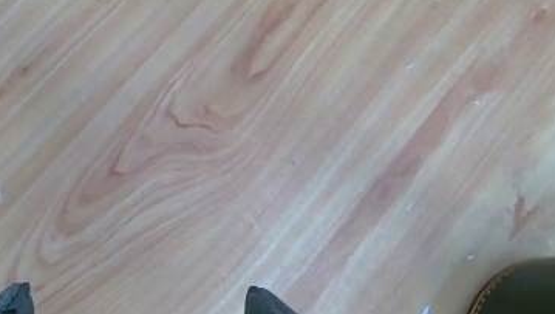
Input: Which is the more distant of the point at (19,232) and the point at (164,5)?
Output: point at (164,5)
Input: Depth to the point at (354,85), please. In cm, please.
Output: 36.5
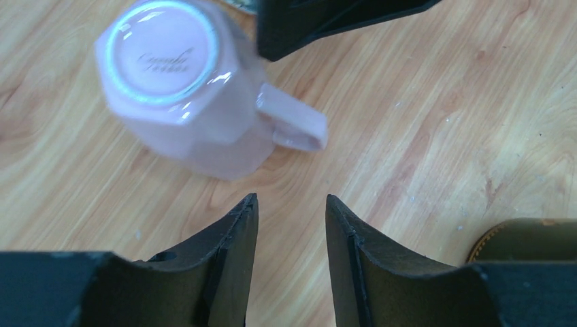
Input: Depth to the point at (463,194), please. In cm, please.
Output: 22.0
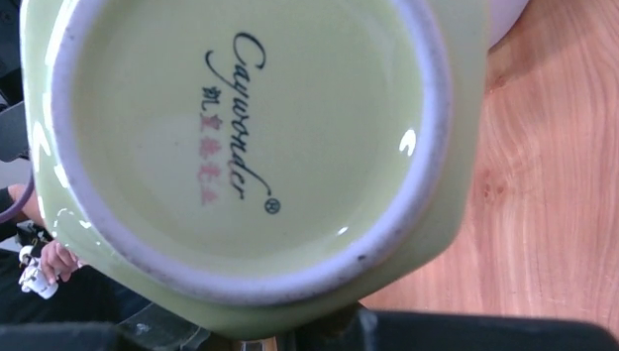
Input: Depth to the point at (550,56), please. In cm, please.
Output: 32.8
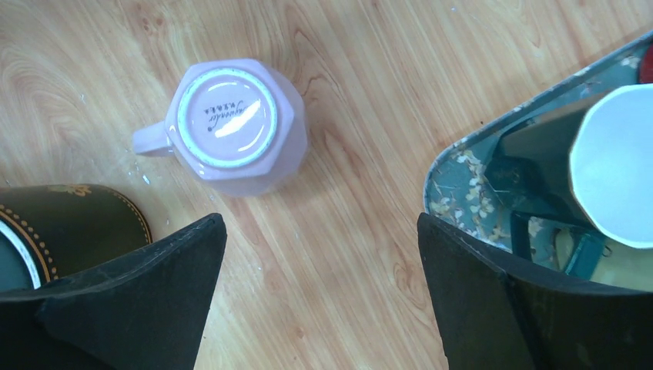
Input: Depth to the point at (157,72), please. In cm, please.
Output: 26.0
